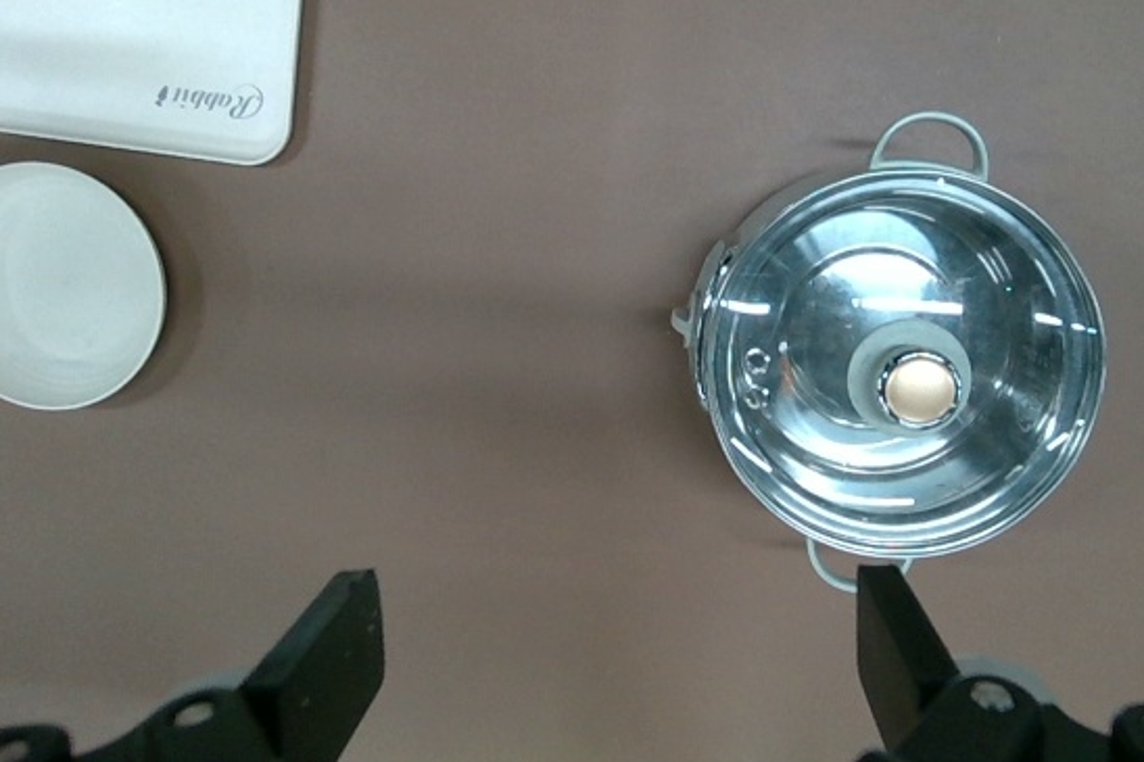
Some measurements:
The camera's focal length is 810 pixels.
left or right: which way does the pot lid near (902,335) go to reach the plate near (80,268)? left
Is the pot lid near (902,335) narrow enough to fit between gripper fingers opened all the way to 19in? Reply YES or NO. YES
